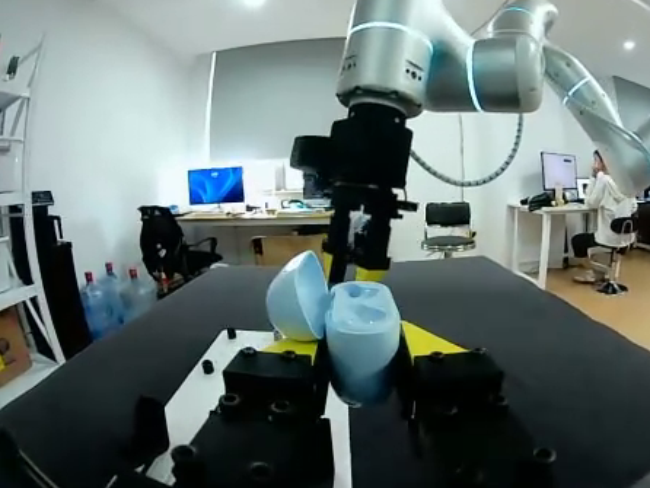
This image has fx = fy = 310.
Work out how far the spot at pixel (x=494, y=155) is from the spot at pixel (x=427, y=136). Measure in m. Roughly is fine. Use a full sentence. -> Taking depth into account, the spot at pixel (x=494, y=155) and the spot at pixel (x=427, y=136) are 0.7 m apart.
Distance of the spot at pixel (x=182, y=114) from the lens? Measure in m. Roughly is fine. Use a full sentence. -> From where the picture was taken, the spot at pixel (x=182, y=114) is about 2.8 m away.
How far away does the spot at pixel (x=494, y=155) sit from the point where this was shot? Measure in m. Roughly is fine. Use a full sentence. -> From the lens, the spot at pixel (x=494, y=155) is about 2.4 m away.
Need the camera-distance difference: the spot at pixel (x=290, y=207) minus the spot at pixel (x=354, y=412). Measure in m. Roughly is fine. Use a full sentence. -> Relative to the spot at pixel (x=354, y=412), the spot at pixel (x=290, y=207) is further back by 2.1 m.
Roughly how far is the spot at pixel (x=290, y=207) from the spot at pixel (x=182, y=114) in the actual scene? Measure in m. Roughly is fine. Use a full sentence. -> distance from the spot at pixel (x=290, y=207) to the spot at pixel (x=182, y=114) is roughly 1.7 m
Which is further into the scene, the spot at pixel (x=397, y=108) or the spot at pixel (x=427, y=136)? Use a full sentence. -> Of the pair the spot at pixel (x=397, y=108) and the spot at pixel (x=427, y=136), the one farther out is the spot at pixel (x=427, y=136).
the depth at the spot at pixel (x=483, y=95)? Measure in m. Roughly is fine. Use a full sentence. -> The distance from the camera to the spot at pixel (x=483, y=95) is 0.3 m.
